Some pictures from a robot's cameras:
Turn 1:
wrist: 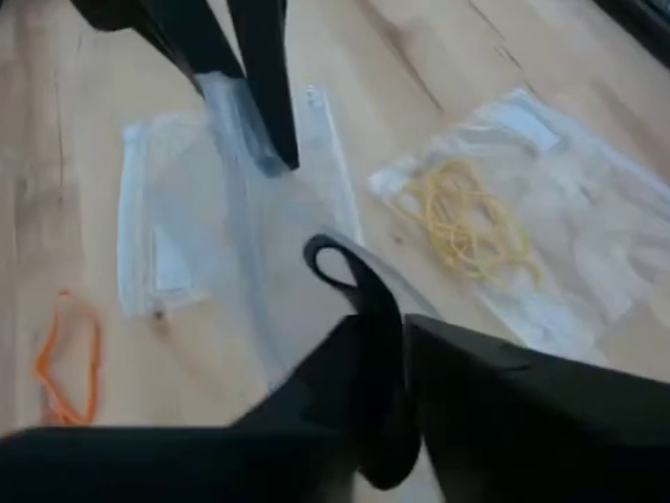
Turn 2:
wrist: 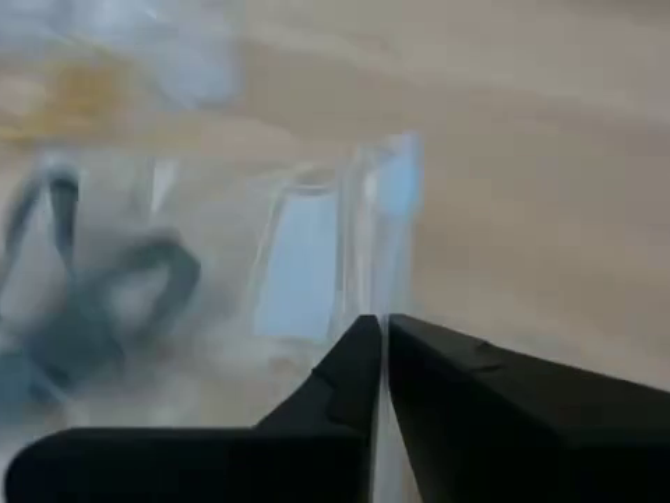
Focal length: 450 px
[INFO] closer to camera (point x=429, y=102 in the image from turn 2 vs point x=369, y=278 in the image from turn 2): Point x=369, y=278 in the image from turn 2
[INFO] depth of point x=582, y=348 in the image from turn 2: 5 inches
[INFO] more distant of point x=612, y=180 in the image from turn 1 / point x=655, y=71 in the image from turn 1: Point x=655, y=71 in the image from turn 1
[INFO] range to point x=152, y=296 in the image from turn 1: 11 inches
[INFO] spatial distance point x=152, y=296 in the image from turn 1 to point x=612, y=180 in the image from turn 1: 12 inches
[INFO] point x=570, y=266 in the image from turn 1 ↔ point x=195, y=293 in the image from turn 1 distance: 9 inches
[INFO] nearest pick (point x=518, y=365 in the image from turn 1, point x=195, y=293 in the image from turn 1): Point x=518, y=365 in the image from turn 1
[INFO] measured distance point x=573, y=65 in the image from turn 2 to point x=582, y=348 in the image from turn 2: 4 inches
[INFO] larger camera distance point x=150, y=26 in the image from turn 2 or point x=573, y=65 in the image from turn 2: Point x=150, y=26 in the image from turn 2
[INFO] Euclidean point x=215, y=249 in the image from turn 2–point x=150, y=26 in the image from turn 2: 5 inches
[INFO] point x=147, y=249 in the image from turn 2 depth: 6 inches
